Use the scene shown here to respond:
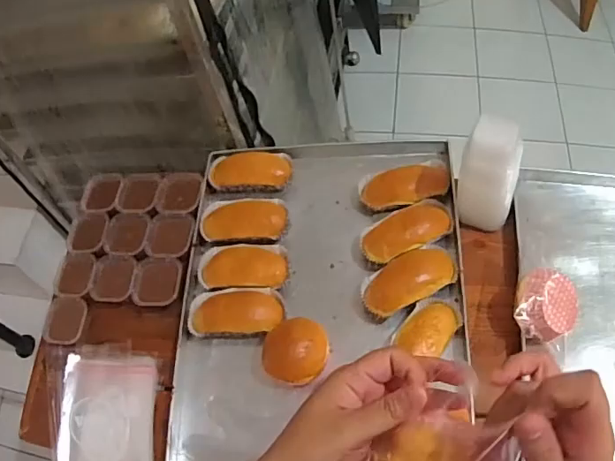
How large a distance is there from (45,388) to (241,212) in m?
0.417

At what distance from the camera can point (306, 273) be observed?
0.798 metres

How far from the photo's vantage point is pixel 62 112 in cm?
97.8

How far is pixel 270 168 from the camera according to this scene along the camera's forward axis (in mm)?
893

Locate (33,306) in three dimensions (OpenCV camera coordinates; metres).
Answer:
(-0.768, 0.198, 1.365)

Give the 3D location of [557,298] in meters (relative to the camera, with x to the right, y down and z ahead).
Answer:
(0.325, 0.086, 0.654)

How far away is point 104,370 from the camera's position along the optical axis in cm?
76.9

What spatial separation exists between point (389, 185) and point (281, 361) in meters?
0.317

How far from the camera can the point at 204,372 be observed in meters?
0.745

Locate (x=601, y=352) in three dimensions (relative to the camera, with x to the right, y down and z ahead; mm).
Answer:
(411, 170, 671)

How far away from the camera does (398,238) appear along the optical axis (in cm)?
76.8

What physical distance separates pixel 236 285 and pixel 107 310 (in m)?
0.214

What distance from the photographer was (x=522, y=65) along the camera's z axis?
1880 millimetres

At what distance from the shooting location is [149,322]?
2.574ft

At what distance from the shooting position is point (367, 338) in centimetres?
74.5
